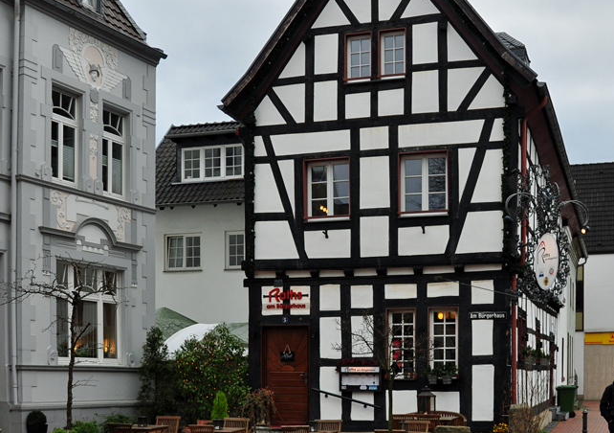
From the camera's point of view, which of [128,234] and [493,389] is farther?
[128,234]

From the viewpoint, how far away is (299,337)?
70.9 ft

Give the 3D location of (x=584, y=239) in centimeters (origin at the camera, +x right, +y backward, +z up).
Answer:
(1122, -4189, -91)

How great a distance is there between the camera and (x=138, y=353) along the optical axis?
24.9 meters

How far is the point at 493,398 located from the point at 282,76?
7.94 meters

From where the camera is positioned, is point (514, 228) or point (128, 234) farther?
point (128, 234)

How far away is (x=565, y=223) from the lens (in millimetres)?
31378

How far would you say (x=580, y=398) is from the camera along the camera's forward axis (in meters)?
37.3

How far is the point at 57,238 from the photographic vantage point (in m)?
22.6

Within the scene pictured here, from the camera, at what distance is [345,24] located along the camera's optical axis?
71.2 ft

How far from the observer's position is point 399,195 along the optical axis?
2097 centimetres

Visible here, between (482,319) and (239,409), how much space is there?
19.0ft

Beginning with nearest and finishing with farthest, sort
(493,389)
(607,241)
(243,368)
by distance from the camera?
(493,389)
(243,368)
(607,241)

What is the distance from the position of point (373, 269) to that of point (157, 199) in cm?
1412

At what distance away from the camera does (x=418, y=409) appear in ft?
65.1

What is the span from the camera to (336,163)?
21687mm

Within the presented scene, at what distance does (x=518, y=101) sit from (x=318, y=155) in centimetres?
427

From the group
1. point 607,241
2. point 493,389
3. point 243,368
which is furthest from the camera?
point 607,241

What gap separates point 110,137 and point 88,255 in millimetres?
3019

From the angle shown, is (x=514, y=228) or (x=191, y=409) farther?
(x=191, y=409)

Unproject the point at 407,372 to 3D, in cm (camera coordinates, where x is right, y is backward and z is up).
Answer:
(197, -2045, -303)

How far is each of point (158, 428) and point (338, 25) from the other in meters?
9.28

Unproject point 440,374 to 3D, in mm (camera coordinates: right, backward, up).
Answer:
(2551, -20009, -3007)
